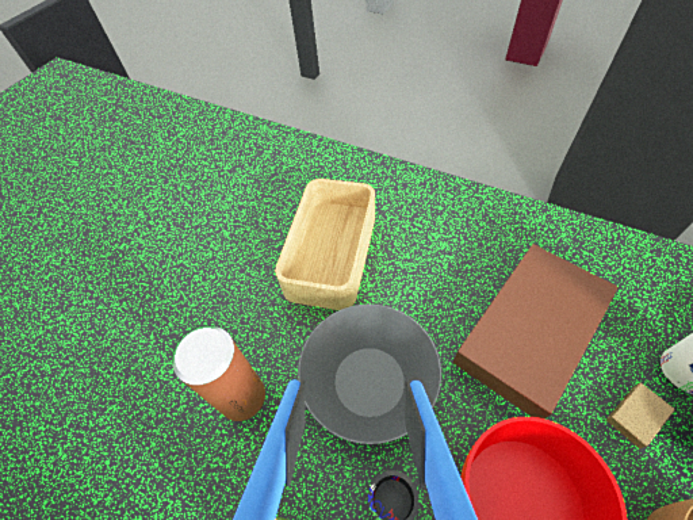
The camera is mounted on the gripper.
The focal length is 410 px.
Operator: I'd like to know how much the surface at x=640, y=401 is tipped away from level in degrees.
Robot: approximately 0°
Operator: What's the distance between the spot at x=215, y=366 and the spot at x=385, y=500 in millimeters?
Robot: approximately 210 mm
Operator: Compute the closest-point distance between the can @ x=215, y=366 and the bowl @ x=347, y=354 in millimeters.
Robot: approximately 44 mm
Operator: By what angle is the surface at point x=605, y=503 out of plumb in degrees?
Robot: approximately 4°
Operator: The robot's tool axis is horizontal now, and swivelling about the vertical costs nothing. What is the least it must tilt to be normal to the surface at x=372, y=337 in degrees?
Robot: approximately 38°
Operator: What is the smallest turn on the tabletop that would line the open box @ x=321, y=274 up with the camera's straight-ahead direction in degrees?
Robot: approximately 17°
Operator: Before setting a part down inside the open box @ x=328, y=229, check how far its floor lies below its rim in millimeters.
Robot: approximately 45 mm
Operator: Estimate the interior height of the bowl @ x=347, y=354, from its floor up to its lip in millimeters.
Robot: approximately 44 mm
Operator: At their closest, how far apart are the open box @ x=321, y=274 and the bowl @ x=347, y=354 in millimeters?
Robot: approximately 24 mm
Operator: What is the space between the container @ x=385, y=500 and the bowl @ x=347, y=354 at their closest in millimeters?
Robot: approximately 29 mm
